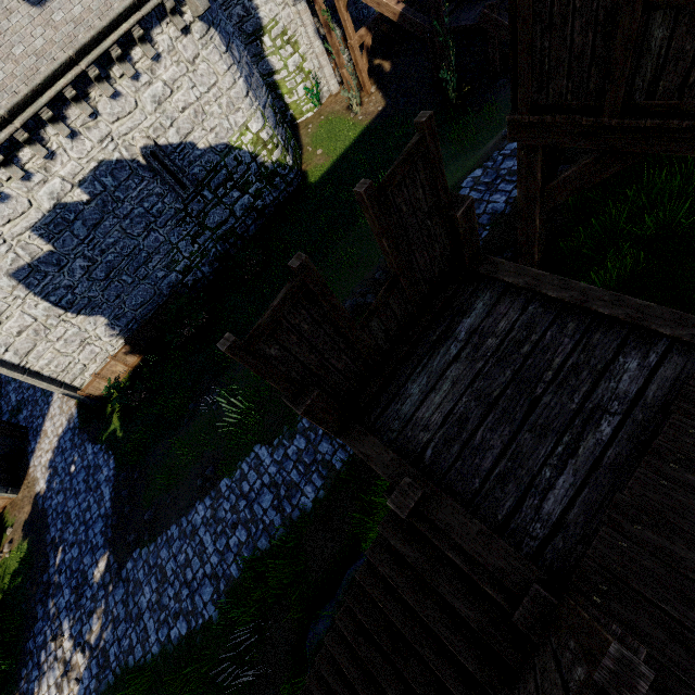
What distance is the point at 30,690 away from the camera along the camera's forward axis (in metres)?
10.3

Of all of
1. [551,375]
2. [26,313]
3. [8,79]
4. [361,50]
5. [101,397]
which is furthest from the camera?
[361,50]

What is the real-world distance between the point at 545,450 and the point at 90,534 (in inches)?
599

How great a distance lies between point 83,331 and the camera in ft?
46.9

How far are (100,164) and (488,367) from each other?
14983mm

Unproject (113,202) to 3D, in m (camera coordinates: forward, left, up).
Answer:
(13.16, 8.87, 5.49)

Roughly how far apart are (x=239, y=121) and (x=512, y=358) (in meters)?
16.0

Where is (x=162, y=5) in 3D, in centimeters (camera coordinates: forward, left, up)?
(1171, 624, 1151)

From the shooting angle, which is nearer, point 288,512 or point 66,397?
point 288,512

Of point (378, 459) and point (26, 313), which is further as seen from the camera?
point (26, 313)

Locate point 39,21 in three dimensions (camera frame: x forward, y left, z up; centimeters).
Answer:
(984, 871, 924)

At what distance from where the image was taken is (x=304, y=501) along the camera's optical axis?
27.4ft

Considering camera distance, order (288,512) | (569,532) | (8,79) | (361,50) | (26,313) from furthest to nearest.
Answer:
(361,50), (26,313), (8,79), (288,512), (569,532)

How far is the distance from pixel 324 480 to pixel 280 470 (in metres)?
1.48

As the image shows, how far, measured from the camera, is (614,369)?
3.73m

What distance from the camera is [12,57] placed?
978 centimetres

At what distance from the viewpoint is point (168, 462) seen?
472 inches

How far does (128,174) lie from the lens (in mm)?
13109

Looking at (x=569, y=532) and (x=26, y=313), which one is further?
(x=26, y=313)

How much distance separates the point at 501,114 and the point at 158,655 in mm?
19660

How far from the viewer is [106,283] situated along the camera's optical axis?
46.5ft

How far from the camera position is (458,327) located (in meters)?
4.71

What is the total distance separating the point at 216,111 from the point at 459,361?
606 inches
